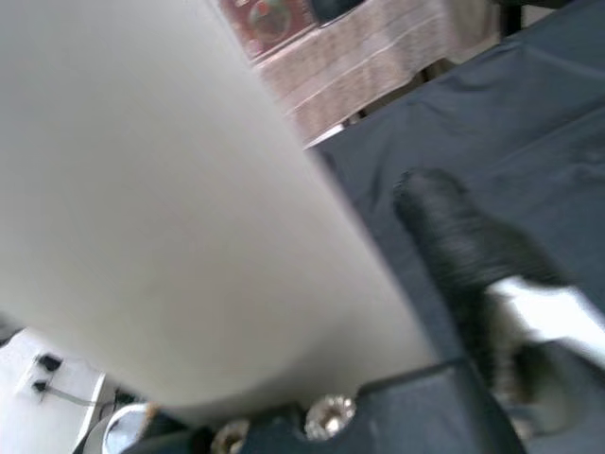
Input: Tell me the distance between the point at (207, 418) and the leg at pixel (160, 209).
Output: 4.6 centimeters
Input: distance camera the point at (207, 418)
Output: 7.6 centimeters
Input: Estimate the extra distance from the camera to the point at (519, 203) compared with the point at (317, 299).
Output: 25.4 centimeters
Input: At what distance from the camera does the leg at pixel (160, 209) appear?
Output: 5.6 centimeters
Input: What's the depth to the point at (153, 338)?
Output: 6.6 centimeters
